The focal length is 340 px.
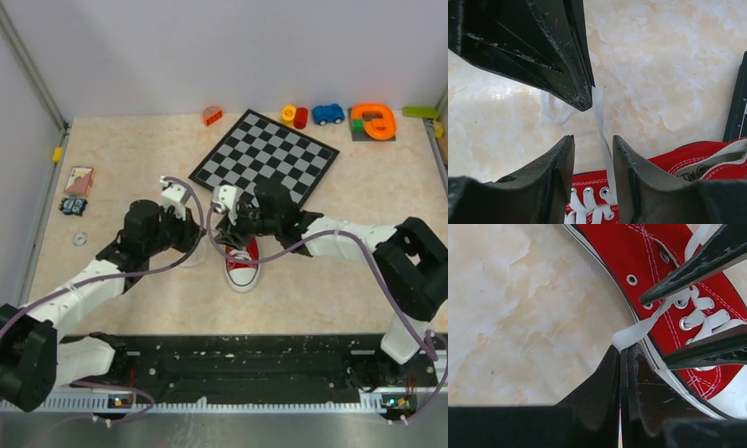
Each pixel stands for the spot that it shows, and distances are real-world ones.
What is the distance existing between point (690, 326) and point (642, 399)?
14.2 centimetres

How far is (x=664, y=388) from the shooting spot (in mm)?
96

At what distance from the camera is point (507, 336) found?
251 mm

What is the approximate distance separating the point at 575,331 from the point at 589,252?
0.066 meters

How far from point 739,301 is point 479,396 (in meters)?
0.203

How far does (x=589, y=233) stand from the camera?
0.220 meters

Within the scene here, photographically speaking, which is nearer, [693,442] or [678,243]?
[693,442]

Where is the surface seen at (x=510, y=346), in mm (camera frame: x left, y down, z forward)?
(62, 7, 251)

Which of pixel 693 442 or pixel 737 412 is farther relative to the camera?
pixel 737 412

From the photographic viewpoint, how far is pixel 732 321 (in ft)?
0.792

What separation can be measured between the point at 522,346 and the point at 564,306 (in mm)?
43

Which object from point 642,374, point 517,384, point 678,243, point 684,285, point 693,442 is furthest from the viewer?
point 517,384

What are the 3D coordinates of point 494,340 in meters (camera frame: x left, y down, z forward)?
(0.073, 0.003, 0.249)

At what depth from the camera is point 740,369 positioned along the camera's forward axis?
0.791 ft

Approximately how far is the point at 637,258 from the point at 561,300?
3.05 inches

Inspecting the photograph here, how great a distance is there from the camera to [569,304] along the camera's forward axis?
26.3 centimetres

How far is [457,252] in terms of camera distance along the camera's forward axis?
0.252 m

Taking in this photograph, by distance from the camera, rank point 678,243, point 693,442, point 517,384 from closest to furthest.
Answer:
point 693,442
point 678,243
point 517,384

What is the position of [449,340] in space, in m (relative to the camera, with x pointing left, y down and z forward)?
(0.101, 0.003, 0.243)

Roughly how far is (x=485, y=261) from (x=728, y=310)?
18.4 centimetres

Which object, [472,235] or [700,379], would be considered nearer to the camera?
[700,379]

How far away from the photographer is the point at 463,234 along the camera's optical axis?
25.4 centimetres

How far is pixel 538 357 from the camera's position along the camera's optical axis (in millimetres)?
254
